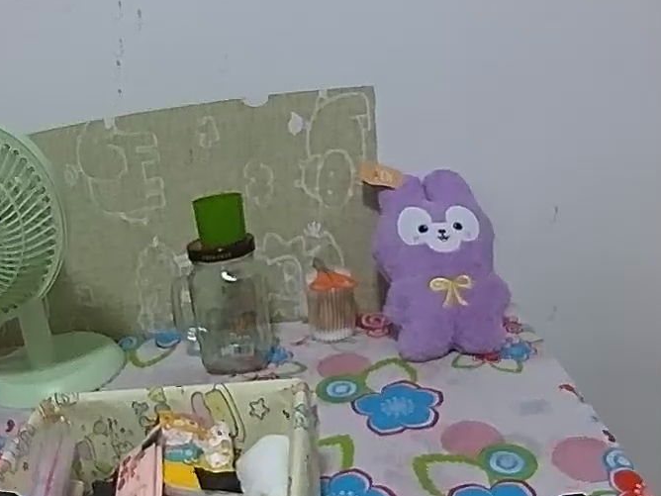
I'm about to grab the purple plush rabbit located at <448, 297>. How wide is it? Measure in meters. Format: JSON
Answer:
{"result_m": 0.120}
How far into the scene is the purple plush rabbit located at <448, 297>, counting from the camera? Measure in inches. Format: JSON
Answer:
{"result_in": 24.2}
